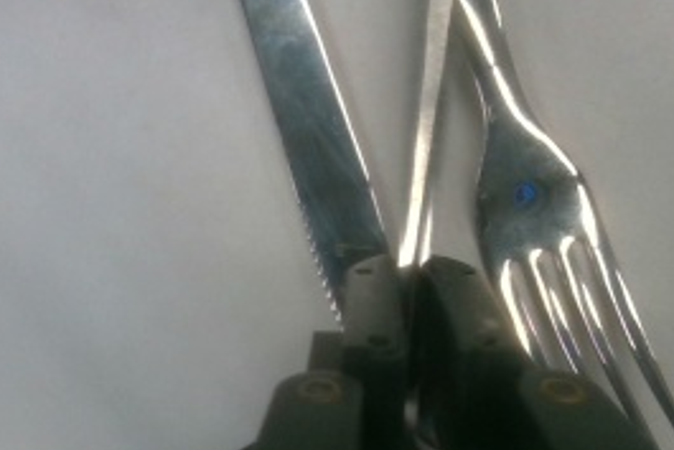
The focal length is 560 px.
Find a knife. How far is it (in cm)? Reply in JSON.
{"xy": [331, 189], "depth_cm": 11.5}
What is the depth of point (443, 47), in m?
0.12
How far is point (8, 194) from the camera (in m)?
0.12
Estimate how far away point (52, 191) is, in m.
0.12
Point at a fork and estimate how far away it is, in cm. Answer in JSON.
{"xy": [543, 242], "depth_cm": 11.1}
